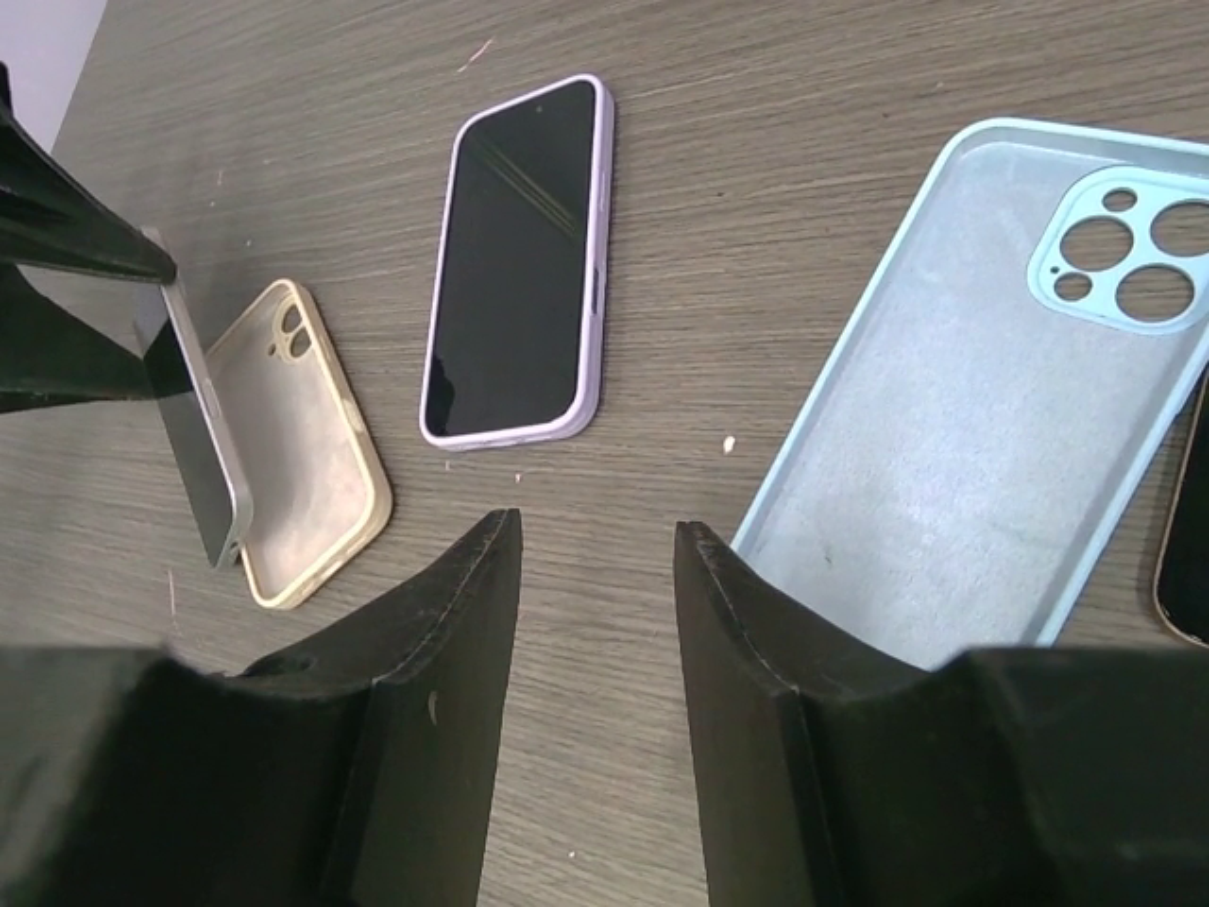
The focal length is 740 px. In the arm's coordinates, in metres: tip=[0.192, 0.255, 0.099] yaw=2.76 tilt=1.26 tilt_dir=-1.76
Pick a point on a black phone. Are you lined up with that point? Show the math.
Black phone: pixel (1174, 581)
Where the gripper would land if lowered vertically: (741, 597)
Gap right in the picture ≈ 0.104 m
Gap up in the picture ≈ -0.005 m (measured parallel to the ground, though from here the point appears above the landing spot)
Picture right, in the arm's axes = (cos(yaw), sin(yaw)) = (cos(2.76), sin(2.76)) = (-0.928, 0.372)
Picture up, in the arm's axes = (-sin(yaw), cos(yaw)) = (-0.372, -0.928)
Move = gap right * picture right + gap up * picture up = 0.104 * (-0.928, 0.372) + (-0.005) * (-0.372, -0.928) = (-0.095, 0.043) m
Goal = tip + move = (0.192, 0.255) + (-0.095, 0.043) = (0.097, 0.298) m
Distance to move = sqrt((-0.095)^2 + 0.043^2) = 0.104 m
Lined up (within 0.02 m)? 0.104 >= 0.02, so no
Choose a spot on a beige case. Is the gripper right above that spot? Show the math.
Beige case: pixel (322, 490)
Where the gripper would land if lowered vertically: (741, 597)
Gap right in the picture ≈ -0.183 m
Gap up in the picture ≈ 0.055 m
Picture right, in the arm's axes = (cos(yaw), sin(yaw)) = (cos(2.76), sin(2.76)) = (-0.928, 0.372)
Picture up, in the arm's axes = (-sin(yaw), cos(yaw)) = (-0.372, -0.928)
Move = gap right * picture right + gap up * picture up = -0.183 * (-0.928, 0.372) + 0.055 * (-0.372, -0.928) = (0.149, -0.119) m
Goal = tip + move = (0.192, 0.255) + (0.149, -0.119) = (0.341, 0.136) m
Distance to move = sqrt(0.149^2 + (-0.119)^2) = 0.191 m
Lined up (within 0.02 m)? 0.191 >= 0.02, so no
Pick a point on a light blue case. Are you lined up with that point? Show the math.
Light blue case: pixel (975, 435)
Where the gripper would land if lowered vertically: (741, 597)
Gap right in the picture ≈ 0.069 m
Gap up in the picture ≈ 0.037 m
Picture right, in the arm's axes = (cos(yaw), sin(yaw)) = (cos(2.76), sin(2.76)) = (-0.928, 0.372)
Picture up, in the arm's axes = (-sin(yaw), cos(yaw)) = (-0.372, -0.928)
Move = gap right * picture right + gap up * picture up = 0.069 * (-0.928, 0.372) + 0.037 * (-0.372, -0.928) = (-0.078, -0.009) m
Goal = tip + move = (0.192, 0.255) + (-0.078, -0.009) = (0.114, 0.246) m
Distance to move = sqrt((-0.078)^2 + (-0.009)^2) = 0.079 m
Lined up (within 0.02 m)? 0.079 >= 0.02, so no
